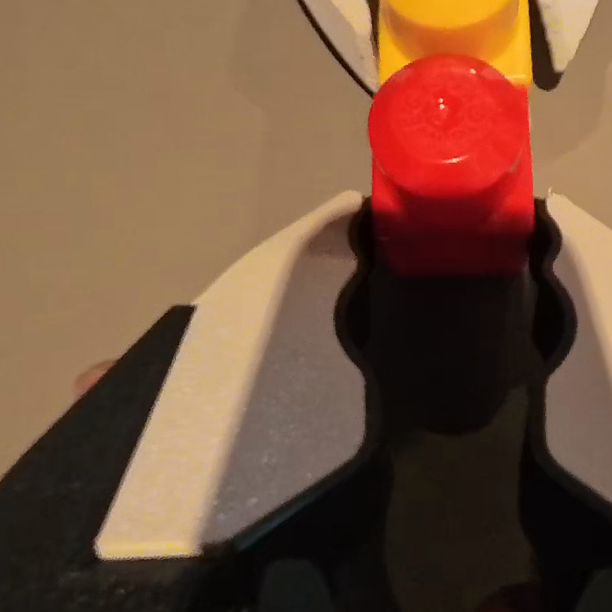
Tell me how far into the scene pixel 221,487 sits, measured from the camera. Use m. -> 0.075 meters
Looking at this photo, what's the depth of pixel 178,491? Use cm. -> 7.5 centimeters
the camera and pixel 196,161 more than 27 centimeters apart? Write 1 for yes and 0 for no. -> 0
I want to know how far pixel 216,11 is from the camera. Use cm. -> 18.3 centimeters
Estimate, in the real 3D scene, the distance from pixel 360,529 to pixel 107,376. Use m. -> 0.038 meters
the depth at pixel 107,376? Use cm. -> 9.1 centimeters
